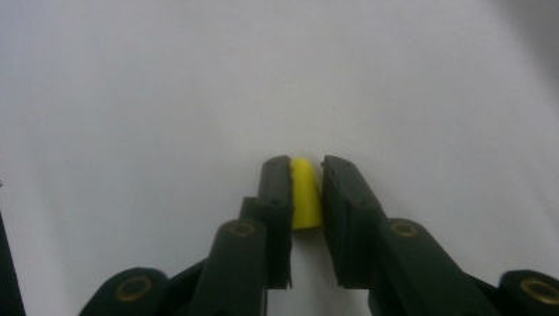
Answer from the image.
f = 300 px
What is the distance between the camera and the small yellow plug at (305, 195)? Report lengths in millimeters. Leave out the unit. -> 89
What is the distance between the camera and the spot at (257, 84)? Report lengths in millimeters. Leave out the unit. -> 122
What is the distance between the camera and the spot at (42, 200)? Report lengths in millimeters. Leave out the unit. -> 117
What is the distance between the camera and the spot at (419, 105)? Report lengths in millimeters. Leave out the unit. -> 118
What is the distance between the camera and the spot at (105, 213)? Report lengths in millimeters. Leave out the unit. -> 115
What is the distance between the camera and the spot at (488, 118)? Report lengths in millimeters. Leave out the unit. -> 116
